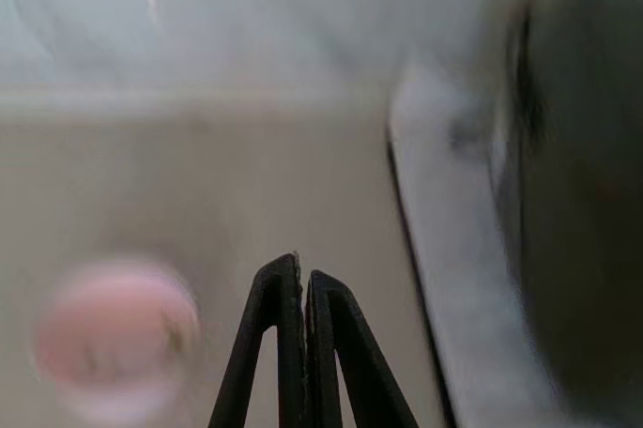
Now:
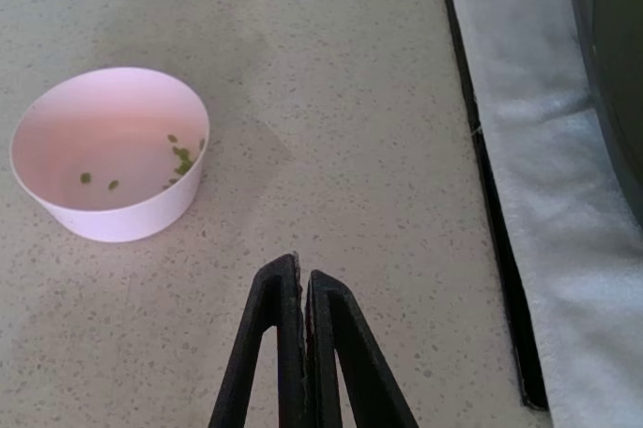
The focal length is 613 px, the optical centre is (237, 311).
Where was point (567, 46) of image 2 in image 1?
[496, 236]
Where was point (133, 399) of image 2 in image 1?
out of view
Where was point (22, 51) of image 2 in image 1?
[37, 239]
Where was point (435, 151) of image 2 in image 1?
[390, 329]
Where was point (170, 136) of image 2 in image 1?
[165, 321]
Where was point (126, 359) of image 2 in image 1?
out of view
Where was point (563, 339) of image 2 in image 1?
out of view
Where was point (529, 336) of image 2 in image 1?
out of view
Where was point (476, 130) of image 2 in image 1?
[424, 310]
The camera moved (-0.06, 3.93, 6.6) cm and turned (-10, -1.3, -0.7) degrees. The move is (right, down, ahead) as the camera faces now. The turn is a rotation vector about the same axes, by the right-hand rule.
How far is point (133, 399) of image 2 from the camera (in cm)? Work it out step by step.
Same point in image 1: out of view, so can't triangulate
Estimated depth: about 32.2 cm
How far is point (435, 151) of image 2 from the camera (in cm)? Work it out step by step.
Same point in image 1: (390, 329)
Lens distortion: small
Without the rotation = (390, 329) rotated by (10, 1.3, 0.7) degrees = (407, 223)
Shift in y = 223 - 151 = 72 px
Pixels from centre = 223 - 311 = -88 px
Depth = (focal length * move down - pixels from centre * move ahead) / shift = (613 * 3.93 - (-88) * 6.6) / 72 = (2409.09 - (-580.8)) / 72 = 2989.89 / 72 = 41.5 cm
